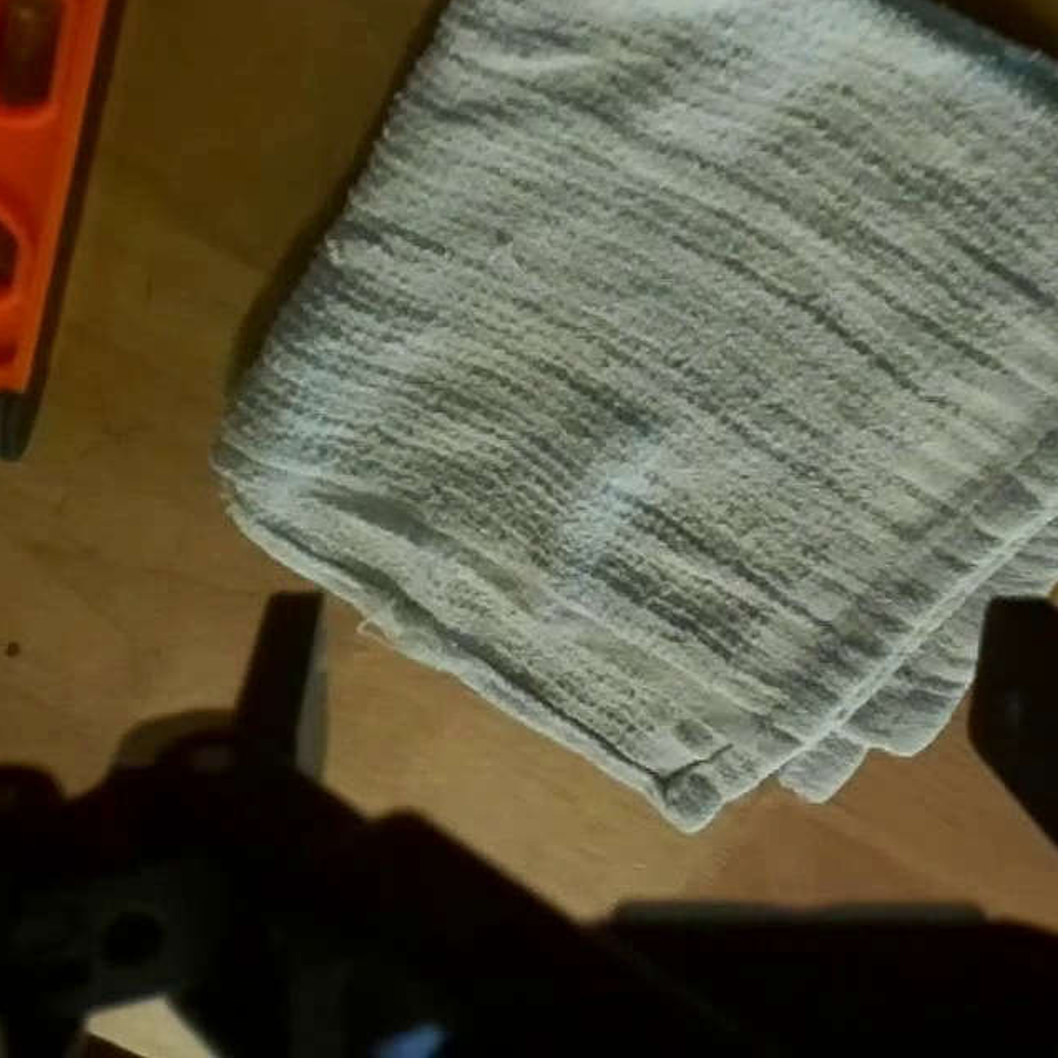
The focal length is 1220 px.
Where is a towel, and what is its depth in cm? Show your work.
Position in the image: (778, 296)
Edges: (544, 731), (947, 12)
Apparent size = √((947 - 544)² + (731 - 12)²) = 824 px
True size ≈ 21.2 cm
Depth = focal length × true size / apparent size = 1220 × 21.2 / 824 = 31.4 cm
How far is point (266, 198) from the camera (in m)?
0.314
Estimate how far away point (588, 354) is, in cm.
30.9
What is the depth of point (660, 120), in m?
0.279
